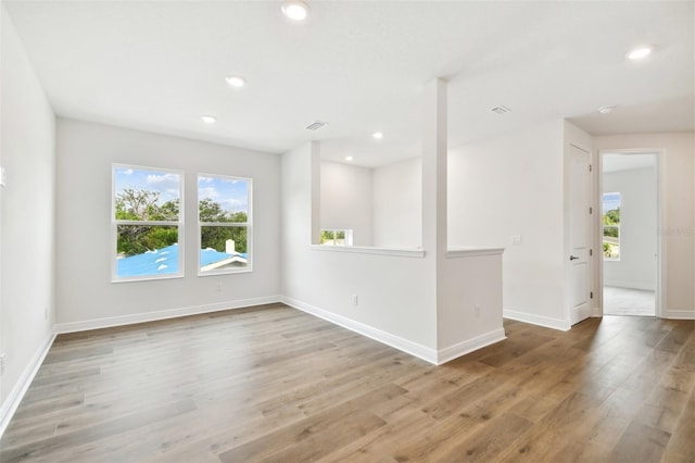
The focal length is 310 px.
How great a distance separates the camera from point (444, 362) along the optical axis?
296cm

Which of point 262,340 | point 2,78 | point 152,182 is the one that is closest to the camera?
point 2,78

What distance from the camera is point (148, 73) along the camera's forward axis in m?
2.80

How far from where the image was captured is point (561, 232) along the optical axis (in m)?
3.88

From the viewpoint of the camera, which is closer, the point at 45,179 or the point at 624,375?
the point at 624,375

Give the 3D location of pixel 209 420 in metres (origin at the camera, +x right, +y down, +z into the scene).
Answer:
(-0.91, 1.25, 2.07)

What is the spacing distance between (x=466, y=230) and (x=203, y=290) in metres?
4.26

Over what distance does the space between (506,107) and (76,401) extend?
4793mm

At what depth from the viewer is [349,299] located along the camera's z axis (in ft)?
13.4

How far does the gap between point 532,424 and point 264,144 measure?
4729mm

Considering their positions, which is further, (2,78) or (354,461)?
(2,78)

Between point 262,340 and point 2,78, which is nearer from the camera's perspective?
point 2,78

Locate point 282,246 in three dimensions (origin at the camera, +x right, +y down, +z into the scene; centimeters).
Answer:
(-116, 26, 563)

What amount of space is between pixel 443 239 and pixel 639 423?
1.79m

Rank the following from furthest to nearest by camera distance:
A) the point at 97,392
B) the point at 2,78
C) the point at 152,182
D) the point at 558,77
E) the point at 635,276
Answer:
1. the point at 635,276
2. the point at 152,182
3. the point at 558,77
4. the point at 97,392
5. the point at 2,78

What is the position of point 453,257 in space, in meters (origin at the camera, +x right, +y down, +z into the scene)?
(1.04, 0.25, 3.09)

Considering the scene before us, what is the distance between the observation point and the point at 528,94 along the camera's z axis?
3.21 metres

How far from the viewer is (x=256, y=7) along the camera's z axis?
6.59 feet

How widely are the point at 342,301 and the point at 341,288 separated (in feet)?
0.57

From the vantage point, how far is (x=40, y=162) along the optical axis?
3059 millimetres

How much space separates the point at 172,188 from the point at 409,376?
4181mm

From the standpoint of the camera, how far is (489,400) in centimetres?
229

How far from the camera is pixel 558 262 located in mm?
3922
